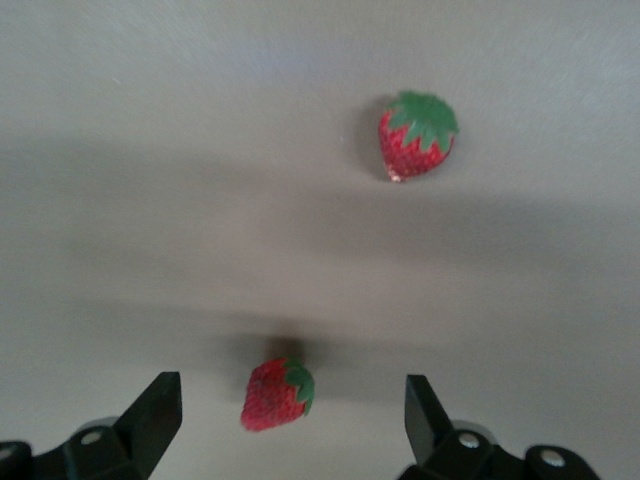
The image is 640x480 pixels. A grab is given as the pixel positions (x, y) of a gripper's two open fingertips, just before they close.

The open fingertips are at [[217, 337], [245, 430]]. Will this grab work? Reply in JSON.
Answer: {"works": false, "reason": "slips"}

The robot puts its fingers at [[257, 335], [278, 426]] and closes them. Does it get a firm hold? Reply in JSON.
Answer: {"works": true}

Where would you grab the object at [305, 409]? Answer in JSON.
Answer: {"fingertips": [[275, 332], [291, 427]]}

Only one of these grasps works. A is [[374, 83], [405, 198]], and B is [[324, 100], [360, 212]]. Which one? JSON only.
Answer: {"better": "A", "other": "misses"}

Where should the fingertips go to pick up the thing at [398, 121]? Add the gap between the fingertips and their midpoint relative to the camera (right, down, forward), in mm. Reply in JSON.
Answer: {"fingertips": [[392, 203], [428, 67]], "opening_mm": 57, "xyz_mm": [37, -43, 163]}

